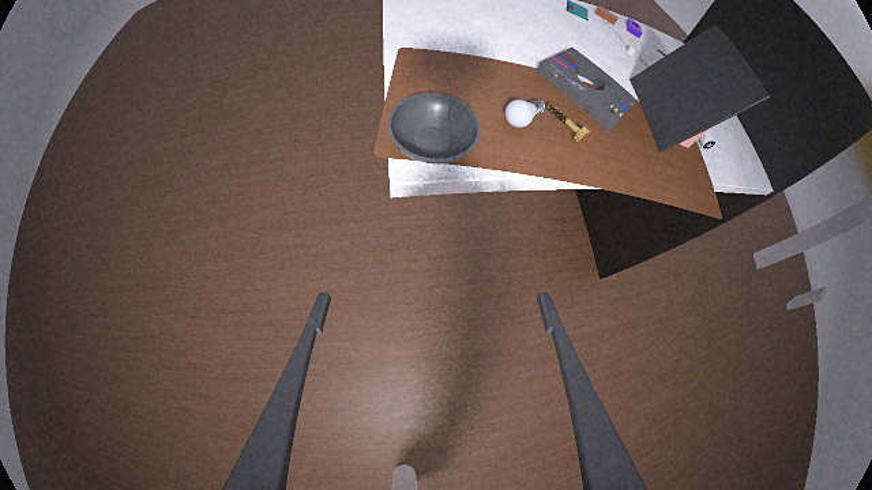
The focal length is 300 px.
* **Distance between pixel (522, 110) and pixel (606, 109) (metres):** 0.150
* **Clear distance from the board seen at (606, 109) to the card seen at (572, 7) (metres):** 0.213
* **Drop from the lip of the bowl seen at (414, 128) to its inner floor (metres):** 0.026
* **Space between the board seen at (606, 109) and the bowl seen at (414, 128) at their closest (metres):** 0.170
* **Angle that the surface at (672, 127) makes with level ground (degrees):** 68
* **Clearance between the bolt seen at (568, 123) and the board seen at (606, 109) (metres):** 0.052
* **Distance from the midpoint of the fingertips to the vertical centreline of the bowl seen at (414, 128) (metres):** 0.184
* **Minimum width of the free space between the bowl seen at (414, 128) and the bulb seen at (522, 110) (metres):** 0.045
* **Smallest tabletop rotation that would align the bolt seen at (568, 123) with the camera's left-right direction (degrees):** 49
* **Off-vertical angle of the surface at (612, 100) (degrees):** 90
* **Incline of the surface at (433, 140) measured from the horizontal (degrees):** 0
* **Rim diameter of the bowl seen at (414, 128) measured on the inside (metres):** 0.086
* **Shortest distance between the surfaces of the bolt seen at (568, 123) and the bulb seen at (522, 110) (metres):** 0.013
